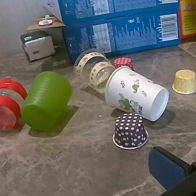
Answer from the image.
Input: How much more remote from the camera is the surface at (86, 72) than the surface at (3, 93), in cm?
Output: By about 5.8cm.
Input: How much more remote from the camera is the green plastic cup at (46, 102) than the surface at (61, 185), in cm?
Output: By about 8.5cm.
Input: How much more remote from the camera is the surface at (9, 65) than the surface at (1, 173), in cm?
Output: By about 41.5cm.
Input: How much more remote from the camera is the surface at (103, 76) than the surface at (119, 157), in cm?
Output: By about 12.3cm.
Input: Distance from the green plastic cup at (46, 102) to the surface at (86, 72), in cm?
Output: Around 11.6cm, point to point.
